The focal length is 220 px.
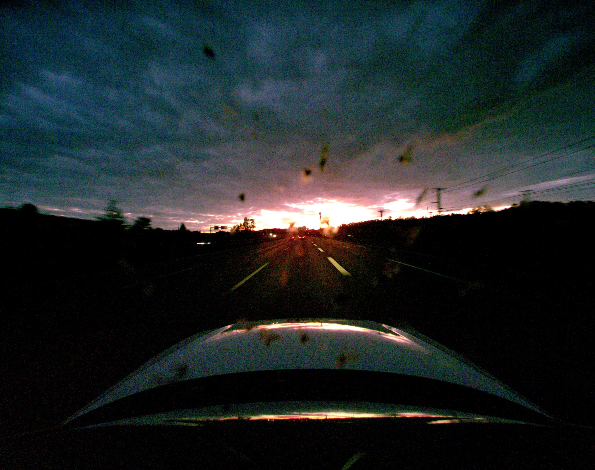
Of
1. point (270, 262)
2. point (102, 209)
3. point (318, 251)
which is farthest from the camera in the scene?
point (102, 209)

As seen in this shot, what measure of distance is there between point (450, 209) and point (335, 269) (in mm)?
51956

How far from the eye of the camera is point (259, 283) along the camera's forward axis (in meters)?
7.32

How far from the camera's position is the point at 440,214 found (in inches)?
1987

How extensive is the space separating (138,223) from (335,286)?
198ft

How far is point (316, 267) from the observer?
10692 mm

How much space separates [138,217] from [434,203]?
68.9 m

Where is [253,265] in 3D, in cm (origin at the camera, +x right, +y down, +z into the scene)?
(-261, 171, 1219)

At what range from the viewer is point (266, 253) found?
20898 millimetres

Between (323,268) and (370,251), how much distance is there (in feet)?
34.6

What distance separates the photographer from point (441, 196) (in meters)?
50.6

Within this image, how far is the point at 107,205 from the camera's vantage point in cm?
4353

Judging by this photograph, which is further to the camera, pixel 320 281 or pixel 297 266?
pixel 297 266

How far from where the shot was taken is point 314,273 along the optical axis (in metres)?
9.15

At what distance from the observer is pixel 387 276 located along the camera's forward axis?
8040mm

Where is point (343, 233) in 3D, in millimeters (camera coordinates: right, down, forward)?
(14975, 13, 78921)

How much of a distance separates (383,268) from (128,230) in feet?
175

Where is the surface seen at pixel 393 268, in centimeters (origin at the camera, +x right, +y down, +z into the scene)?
(405, 152, 981)

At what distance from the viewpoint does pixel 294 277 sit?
814cm

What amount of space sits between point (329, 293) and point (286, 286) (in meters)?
1.49

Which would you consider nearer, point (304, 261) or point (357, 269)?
point (357, 269)

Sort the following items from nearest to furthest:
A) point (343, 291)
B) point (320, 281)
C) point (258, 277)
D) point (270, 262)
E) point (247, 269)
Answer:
point (343, 291) < point (320, 281) < point (258, 277) < point (247, 269) < point (270, 262)
